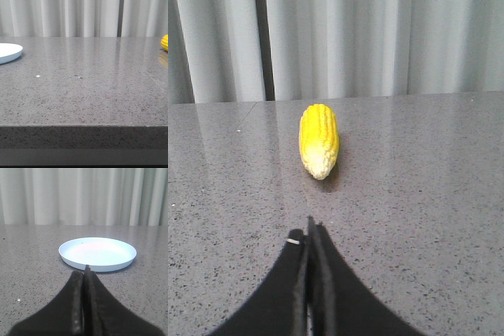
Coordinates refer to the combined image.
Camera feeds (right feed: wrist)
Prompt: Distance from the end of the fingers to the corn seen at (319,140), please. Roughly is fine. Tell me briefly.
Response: Measured at the fingertips, my distance to the corn seen at (319,140) is 26 cm.

